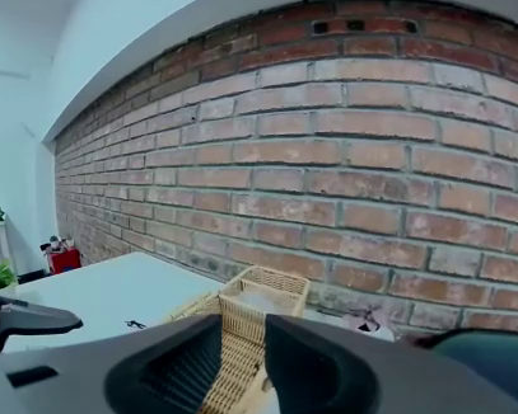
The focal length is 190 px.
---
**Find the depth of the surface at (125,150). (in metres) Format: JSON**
{"answer_m": 0.631}

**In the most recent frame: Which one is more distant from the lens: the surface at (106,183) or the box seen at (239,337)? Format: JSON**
{"answer": "surface at (106,183)"}

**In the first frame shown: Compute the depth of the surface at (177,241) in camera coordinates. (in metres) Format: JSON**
{"answer_m": 0.529}

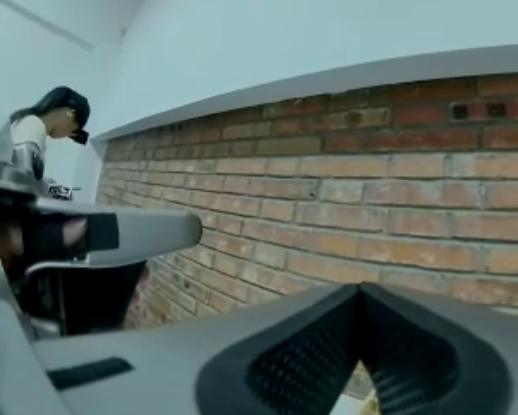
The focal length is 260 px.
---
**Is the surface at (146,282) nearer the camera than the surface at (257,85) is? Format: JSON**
{"answer": false}

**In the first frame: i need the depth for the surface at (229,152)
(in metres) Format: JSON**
{"answer_m": 0.438}

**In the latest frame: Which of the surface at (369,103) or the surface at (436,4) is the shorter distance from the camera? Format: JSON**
{"answer": "surface at (436,4)"}

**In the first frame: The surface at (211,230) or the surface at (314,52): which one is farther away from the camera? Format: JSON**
{"answer": "surface at (211,230)"}

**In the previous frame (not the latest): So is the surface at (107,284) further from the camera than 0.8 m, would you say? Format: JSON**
{"answer": false}

